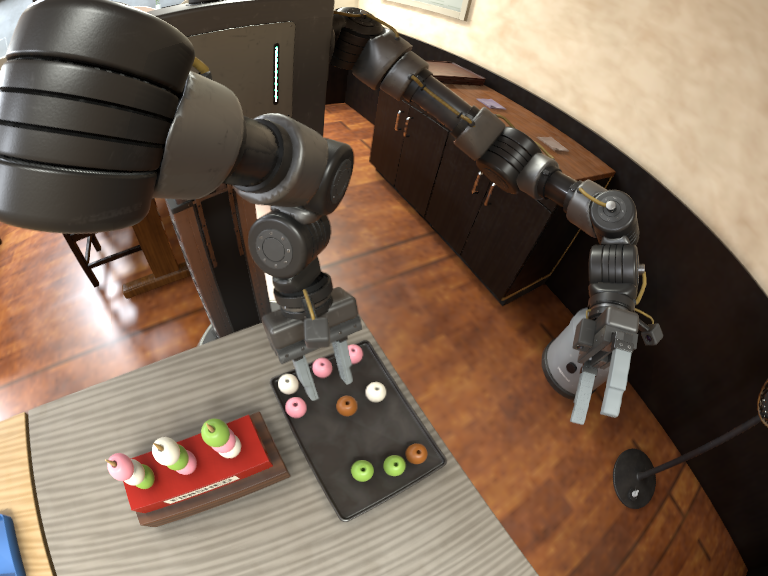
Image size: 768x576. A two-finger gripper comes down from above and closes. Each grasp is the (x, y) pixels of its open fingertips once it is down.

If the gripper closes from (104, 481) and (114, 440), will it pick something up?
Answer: No

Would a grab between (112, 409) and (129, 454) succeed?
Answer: No

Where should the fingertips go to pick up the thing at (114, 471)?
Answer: [[117, 488], [130, 447]]

